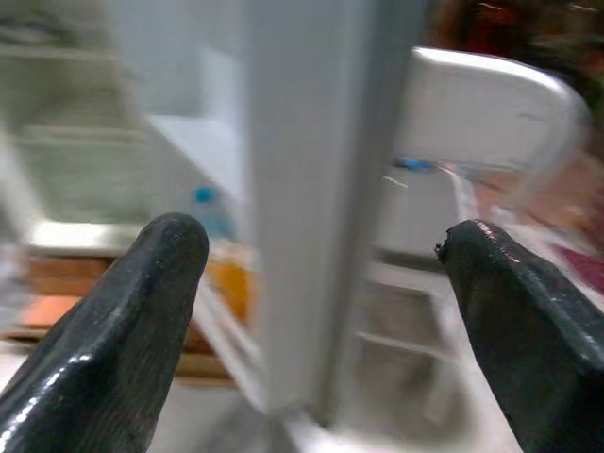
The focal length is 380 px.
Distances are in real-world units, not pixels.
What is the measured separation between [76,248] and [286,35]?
864mm

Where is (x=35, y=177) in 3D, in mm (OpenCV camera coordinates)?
(-601, -99, 854)

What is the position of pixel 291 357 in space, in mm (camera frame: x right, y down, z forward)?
(-12, 141, 399)

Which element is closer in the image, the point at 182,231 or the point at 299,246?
the point at 182,231

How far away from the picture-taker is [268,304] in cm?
33.9

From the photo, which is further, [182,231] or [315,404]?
[315,404]

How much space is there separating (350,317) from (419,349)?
668 mm

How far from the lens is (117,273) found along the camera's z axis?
7.0cm

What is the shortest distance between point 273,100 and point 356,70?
0.180 feet

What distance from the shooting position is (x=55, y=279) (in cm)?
91.3

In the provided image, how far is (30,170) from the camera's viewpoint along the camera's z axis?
845mm

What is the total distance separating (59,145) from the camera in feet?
2.706

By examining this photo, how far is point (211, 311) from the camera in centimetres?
53.5

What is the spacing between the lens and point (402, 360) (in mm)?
925

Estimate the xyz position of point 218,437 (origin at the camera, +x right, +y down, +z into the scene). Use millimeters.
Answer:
(-178, 455, 803)

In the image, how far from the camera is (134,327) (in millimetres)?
62

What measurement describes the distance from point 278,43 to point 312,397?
1.321 ft

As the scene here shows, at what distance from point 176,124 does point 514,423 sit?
0.514 metres

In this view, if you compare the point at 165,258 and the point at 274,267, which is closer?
the point at 165,258

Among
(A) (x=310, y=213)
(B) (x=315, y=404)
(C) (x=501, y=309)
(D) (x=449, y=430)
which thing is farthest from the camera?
(D) (x=449, y=430)

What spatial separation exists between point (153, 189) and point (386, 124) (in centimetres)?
43.7

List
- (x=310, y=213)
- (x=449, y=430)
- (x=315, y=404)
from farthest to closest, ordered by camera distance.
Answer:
(x=449, y=430), (x=315, y=404), (x=310, y=213)

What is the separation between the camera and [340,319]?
1.234 feet
